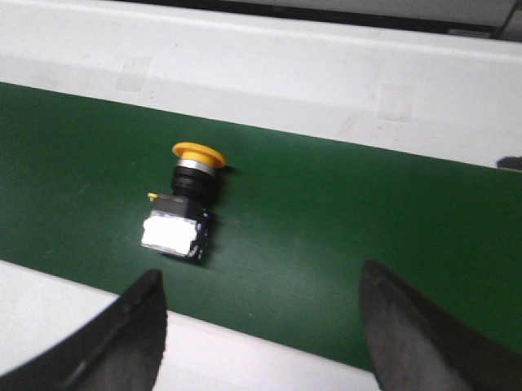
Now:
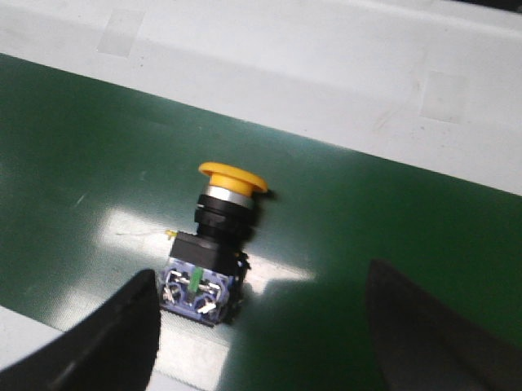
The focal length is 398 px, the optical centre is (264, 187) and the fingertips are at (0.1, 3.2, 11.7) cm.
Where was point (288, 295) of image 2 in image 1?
[244, 240]
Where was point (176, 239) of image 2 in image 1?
[157, 198]
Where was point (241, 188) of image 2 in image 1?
[205, 160]
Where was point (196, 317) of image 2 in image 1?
[171, 252]
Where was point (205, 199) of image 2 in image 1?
[177, 168]
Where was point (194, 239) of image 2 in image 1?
[170, 196]
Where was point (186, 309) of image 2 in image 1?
[164, 247]
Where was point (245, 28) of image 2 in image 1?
[234, 63]
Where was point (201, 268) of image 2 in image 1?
[176, 216]
